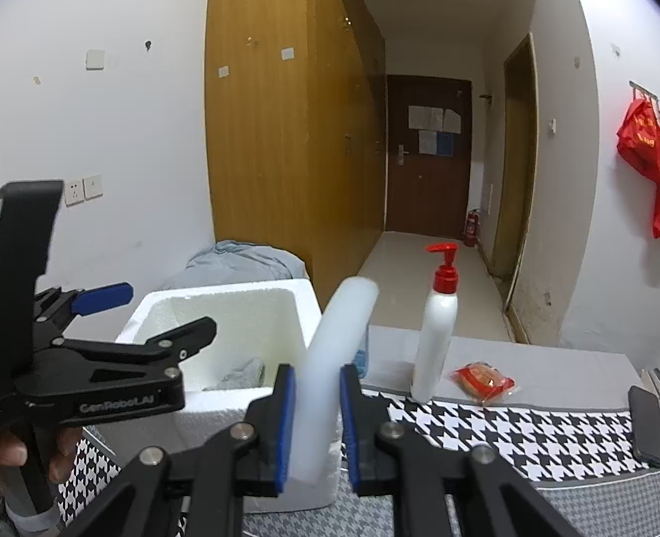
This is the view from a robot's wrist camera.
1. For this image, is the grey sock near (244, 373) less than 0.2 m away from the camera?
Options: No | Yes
No
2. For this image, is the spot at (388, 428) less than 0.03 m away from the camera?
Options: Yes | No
No
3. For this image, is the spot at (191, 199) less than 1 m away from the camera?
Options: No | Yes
No
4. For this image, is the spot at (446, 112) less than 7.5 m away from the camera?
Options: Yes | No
Yes
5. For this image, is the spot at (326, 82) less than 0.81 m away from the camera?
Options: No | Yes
No
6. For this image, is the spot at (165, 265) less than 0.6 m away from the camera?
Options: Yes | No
No
